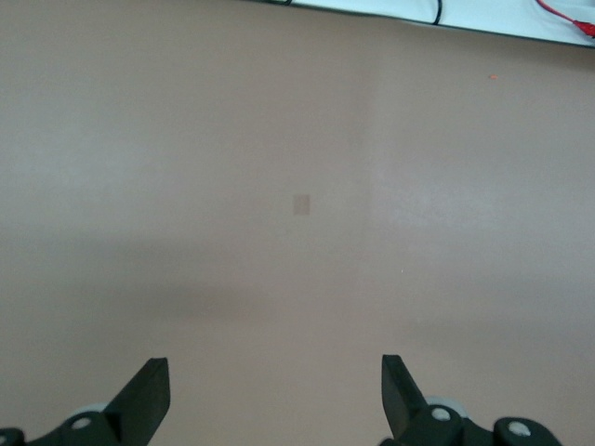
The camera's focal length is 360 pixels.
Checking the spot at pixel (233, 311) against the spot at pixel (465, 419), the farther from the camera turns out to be the spot at pixel (233, 311).
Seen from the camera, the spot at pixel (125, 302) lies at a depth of fifty-two centimetres.
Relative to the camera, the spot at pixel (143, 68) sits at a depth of fifty-one centimetres.
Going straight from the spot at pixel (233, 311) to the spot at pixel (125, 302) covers sixteen centimetres.
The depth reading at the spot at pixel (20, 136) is fifty-one centimetres.
